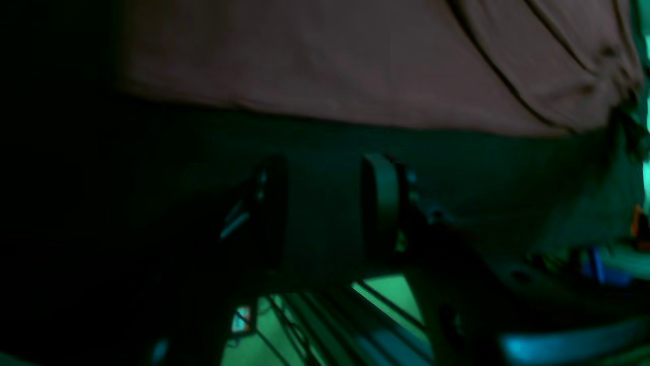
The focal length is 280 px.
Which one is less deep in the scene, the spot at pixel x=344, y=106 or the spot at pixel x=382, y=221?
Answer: the spot at pixel x=382, y=221
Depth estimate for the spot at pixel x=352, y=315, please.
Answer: 11.0in
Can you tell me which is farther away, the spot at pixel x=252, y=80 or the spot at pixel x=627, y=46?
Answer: the spot at pixel x=627, y=46
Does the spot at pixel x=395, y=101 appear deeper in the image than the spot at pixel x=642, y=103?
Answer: no
